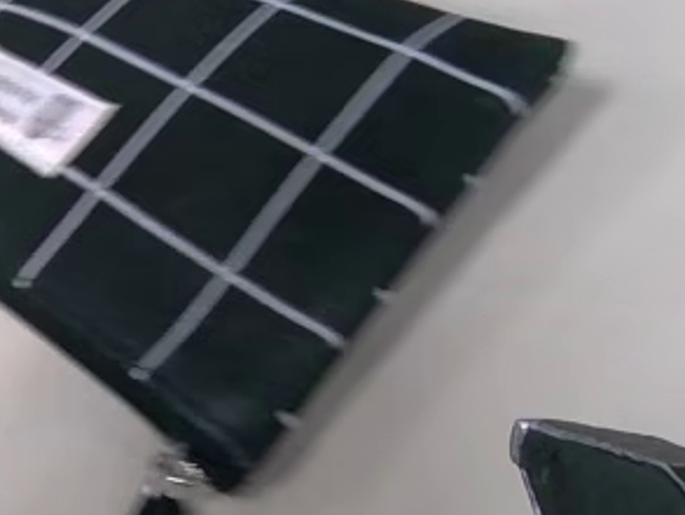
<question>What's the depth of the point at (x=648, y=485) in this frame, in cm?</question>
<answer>It's roughly 8.2 cm from the lens.</answer>
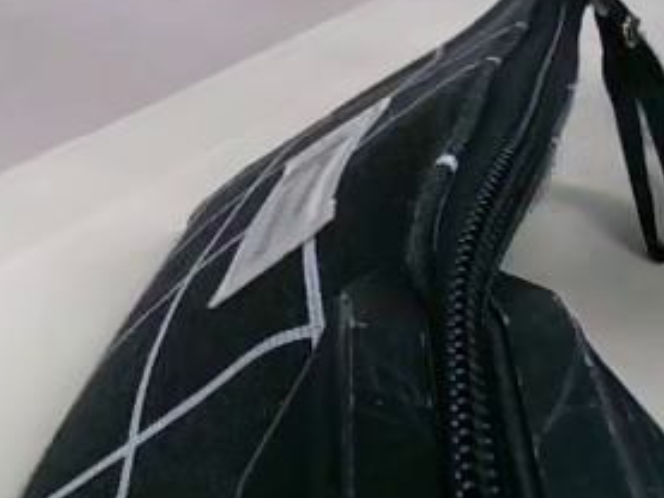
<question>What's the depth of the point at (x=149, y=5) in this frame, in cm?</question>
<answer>It's roughly 51.0 cm from the lens.</answer>
